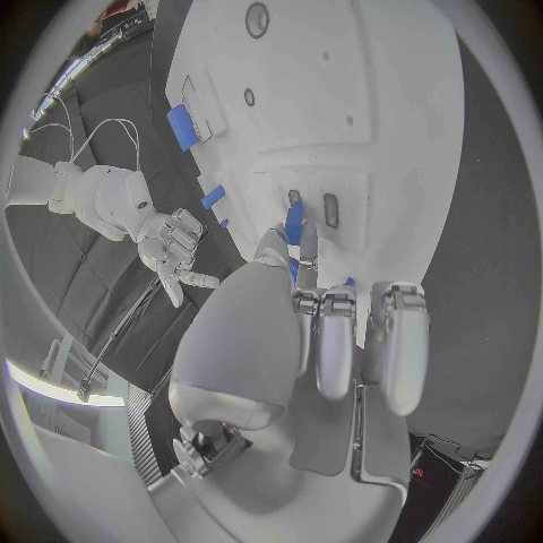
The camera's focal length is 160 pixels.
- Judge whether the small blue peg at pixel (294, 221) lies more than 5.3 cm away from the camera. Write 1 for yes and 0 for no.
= 1
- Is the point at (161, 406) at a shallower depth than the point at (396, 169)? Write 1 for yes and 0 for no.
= 0
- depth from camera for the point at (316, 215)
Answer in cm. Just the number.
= 12.6
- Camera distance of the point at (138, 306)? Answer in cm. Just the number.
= 52.0
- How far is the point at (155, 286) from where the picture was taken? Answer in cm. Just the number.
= 54.2
